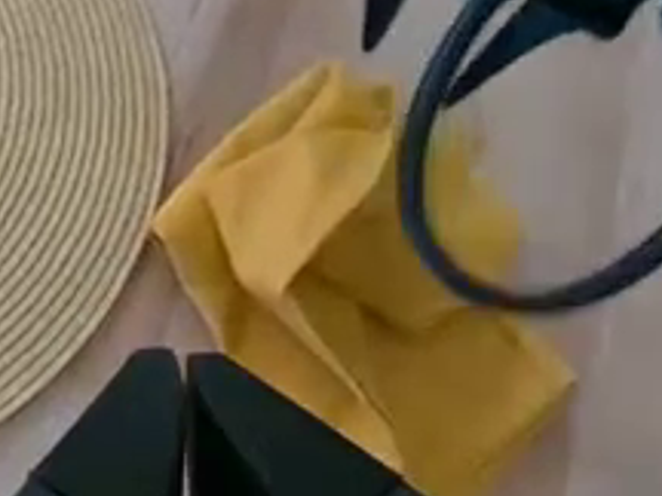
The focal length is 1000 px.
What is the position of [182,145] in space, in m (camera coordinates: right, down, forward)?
(-0.066, -0.045, 0.436)

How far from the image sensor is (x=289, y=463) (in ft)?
0.262

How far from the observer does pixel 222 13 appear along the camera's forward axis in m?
0.473

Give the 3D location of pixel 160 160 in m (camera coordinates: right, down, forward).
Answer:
(-0.074, -0.038, 0.426)

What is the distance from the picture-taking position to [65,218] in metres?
0.398

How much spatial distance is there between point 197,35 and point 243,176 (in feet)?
0.346

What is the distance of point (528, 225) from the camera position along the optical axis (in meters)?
0.490

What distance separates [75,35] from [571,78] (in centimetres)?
25.2

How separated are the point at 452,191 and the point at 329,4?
0.365ft

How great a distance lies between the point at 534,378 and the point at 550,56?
17.6 cm

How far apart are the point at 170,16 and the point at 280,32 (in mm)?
54

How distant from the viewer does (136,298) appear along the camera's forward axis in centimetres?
39.9

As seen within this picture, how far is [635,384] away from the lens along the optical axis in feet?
1.566

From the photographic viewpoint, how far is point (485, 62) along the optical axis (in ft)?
1.238

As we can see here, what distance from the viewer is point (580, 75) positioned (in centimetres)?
54.1

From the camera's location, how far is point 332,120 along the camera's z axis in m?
0.395

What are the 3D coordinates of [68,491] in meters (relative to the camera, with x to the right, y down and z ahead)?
(-0.019, 0.018, 0.070)
